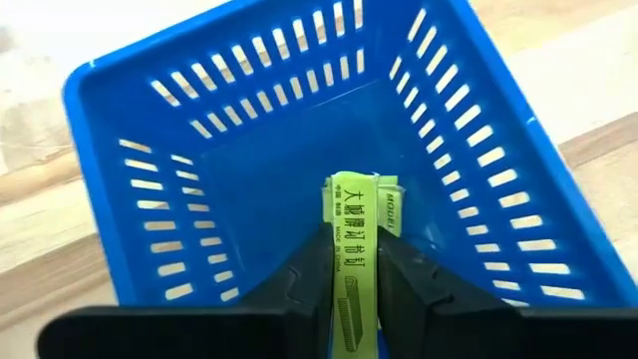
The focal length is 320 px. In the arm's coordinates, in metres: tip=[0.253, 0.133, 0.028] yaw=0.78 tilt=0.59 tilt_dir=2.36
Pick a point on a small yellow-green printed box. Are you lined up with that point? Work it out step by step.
Small yellow-green printed box: at (356, 248)
Going straight down, the gripper lands at: (351, 239)
Offset right in the image ≈ 0.000 m
Offset up in the image ≈ -0.004 m
Image right, in the arm's axes = (cos(yaw), sin(yaw)) = (cos(0.78), sin(0.78)) = (0.711, 0.703)
Image up, in the arm's axes = (-sin(yaw), cos(yaw)) = (-0.703, 0.711)
Move = offset right · image right + offset up · image up = 0.000 · (0.711, 0.703) + (-0.004) · (-0.703, 0.711) = (0.003, -0.003) m
New position = tip + move = (0.253, 0.133) + (0.003, -0.003) = (0.256, 0.130) m
Length of the move = √(0.003² + (-0.003)²) = 0.004 m
Lined up (within 0.02 m)? 0.004 < 0.02, so yes
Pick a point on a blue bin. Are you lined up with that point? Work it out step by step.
Blue bin: at (249, 130)
Going straight down, the gripper lands at: (351, 239)
Offset right in the image ≈ -0.043 m
Offset up in the image ≈ 0.051 m
Image right, in the arm's axes = (cos(yaw), sin(yaw)) = (cos(0.78), sin(0.78)) = (0.711, 0.703)
Image up, in the arm's axes = (-sin(yaw), cos(yaw)) = (-0.703, 0.711)
Move = offset right · image right + offset up · image up = -0.043 · (0.711, 0.703) + 0.051 · (-0.703, 0.711) = (-0.066, 0.006) m
New position = tip + move = (0.253, 0.133) + (-0.066, 0.006) = (0.187, 0.139) m
Length of the move = √((-0.066)² + 0.006²) = 0.066 m
Lined up (within 0.02 m)? 0.066 ≥ 0.02, so no
